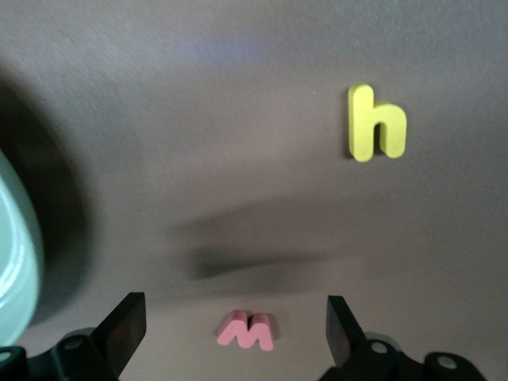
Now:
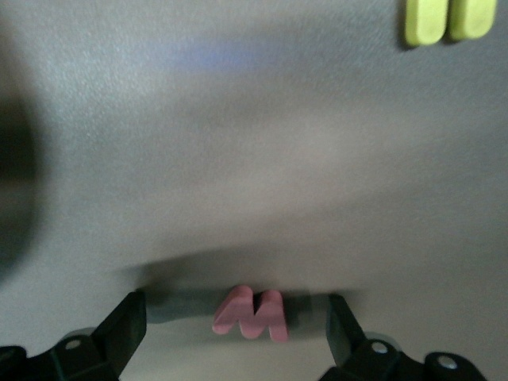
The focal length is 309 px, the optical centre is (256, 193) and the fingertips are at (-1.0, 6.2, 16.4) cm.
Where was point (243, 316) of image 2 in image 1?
[239, 333]
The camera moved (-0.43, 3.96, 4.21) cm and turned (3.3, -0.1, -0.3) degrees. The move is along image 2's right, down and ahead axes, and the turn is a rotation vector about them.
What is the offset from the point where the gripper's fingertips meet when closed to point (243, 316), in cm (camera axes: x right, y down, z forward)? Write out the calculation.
Same point in image 1: (239, 333)
Lens distortion: small
Corrected for the turn = (239, 333) rotated by (-3.3, 0.1, 0.3) degrees = (238, 355)
Parallax in y = 355 − 316 = 39 px
Pixels from centre = 355 − 193 = 162 px
Depth = (focal length × move down − pixels from centre × move ahead) / parallax = (309 × 3.96 − 162 × 4.21) / 39 = (1223.64 − 682.02) / 39 = 541.62 / 39 = 13.9 cm
Right of the camera = (x − centre x) × depth / focal length = (243 − 256) × 13.9 / 309 = -0.6 cm
Down from the camera = (y − centre y) × depth / focal length = (316 − 193) × 13.9 / 309 = 5.5 cm
Offset = (right, down, depth) − fingertips = (-0.6, 5.5, 13.9) − (-1.0, 6.2, 16.4) = (0.4, -0.7, -2.5) cm
Between the fingers? maybe
